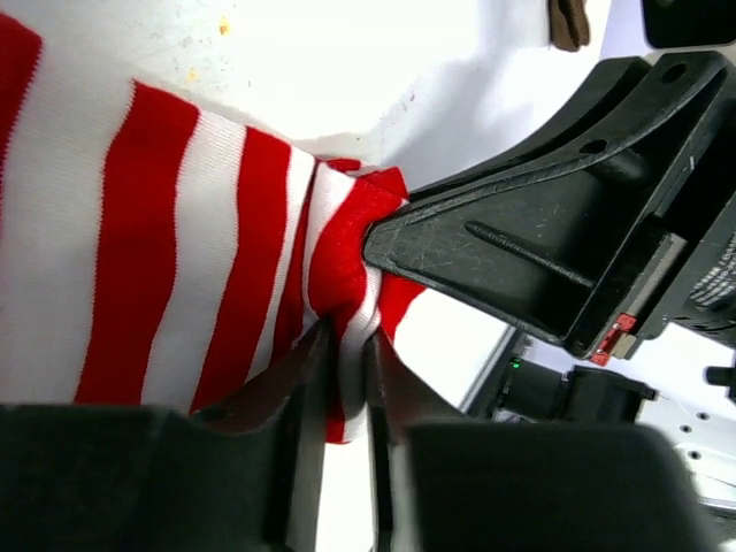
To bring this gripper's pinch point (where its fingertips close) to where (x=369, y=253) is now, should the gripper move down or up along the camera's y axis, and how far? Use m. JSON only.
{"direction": "up", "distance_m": 0.026}

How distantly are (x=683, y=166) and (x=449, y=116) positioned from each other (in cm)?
10.8

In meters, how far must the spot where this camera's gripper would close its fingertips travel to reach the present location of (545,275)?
0.072

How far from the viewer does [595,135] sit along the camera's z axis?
0.471ft

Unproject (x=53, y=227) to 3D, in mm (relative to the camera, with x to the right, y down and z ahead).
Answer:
(-58, -10, 82)

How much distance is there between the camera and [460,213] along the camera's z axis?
0.470 ft

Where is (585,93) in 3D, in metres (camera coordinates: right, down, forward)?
(0.081, -0.068, 0.165)

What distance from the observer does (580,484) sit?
0.101ft

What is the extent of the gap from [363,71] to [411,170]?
0.057 m

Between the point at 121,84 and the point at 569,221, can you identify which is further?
the point at 569,221

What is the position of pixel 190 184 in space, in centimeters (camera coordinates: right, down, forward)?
(-4.1, -2.2, 10.3)

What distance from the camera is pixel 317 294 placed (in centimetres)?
14.0

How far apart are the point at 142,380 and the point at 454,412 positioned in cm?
7.5

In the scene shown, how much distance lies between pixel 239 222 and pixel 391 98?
8.6 cm

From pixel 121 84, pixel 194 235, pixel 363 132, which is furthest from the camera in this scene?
pixel 363 132

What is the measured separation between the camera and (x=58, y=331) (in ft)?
0.292

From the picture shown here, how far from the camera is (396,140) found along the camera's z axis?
0.595 ft

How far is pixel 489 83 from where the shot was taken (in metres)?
0.250

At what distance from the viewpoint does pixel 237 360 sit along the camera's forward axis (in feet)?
0.427

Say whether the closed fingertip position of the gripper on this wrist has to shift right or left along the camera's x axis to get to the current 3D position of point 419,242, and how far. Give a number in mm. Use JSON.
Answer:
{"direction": "right", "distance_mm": 23}

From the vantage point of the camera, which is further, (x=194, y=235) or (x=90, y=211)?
(x=194, y=235)

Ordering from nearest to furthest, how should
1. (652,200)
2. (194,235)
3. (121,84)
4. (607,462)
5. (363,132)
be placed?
(607,462), (121,84), (194,235), (652,200), (363,132)

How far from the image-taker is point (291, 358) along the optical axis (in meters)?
0.112

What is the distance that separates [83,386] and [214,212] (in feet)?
0.159

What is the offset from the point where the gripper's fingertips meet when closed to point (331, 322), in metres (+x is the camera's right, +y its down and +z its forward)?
(-0.005, -0.004, -0.006)

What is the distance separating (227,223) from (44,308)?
44 mm

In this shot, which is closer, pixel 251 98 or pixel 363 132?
pixel 251 98
